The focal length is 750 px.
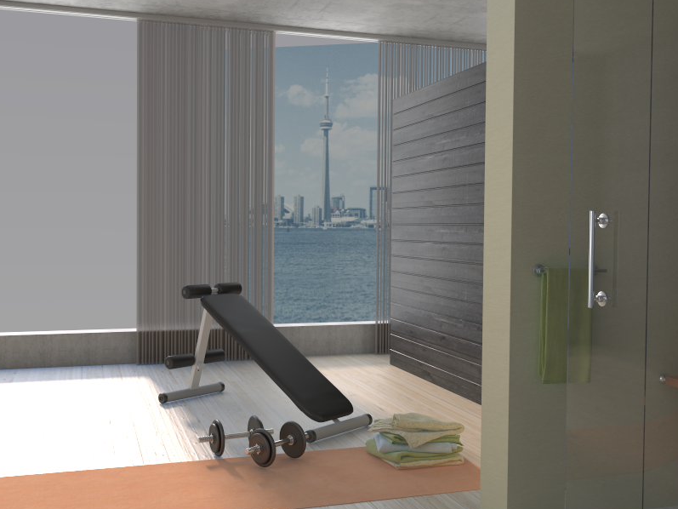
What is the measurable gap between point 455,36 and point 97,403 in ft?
13.8

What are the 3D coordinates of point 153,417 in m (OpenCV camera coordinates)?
(-1.07, 0.94, 4.35)

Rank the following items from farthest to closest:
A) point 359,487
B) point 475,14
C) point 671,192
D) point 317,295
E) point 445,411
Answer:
point 317,295
point 475,14
point 445,411
point 359,487
point 671,192

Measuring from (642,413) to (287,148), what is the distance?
3473cm

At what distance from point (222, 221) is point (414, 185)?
1604 mm

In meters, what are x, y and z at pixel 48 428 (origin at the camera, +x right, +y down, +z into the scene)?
(-1.58, 0.95, 4.08)

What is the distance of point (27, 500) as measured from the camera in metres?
3.01

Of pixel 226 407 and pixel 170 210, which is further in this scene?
pixel 170 210

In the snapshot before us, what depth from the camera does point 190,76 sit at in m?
6.01

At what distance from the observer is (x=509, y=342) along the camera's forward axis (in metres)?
2.81

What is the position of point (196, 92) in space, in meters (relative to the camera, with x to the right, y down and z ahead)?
(-1.15, -1.30, 6.03)

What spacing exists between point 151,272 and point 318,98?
30.9 m

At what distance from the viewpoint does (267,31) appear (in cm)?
622

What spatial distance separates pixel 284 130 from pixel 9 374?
1243 inches

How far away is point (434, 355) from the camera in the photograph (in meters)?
5.39

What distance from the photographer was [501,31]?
2849mm

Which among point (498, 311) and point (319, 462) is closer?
point (498, 311)

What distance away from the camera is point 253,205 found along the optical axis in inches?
246

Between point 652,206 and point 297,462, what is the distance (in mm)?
2087

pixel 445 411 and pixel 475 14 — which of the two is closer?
pixel 445 411

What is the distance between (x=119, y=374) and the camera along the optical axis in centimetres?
557

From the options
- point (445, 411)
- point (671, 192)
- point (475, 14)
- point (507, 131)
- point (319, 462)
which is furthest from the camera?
point (475, 14)

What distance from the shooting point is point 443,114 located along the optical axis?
5245mm
